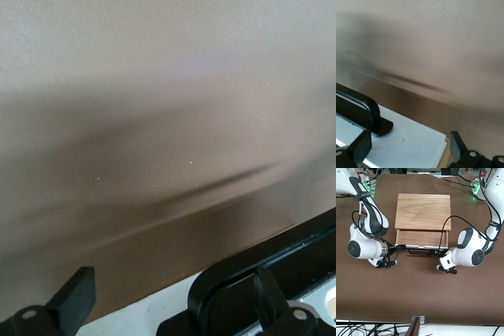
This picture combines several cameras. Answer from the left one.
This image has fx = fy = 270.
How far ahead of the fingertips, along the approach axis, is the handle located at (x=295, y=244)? ~0.3 in
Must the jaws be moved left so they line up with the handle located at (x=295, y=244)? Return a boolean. false
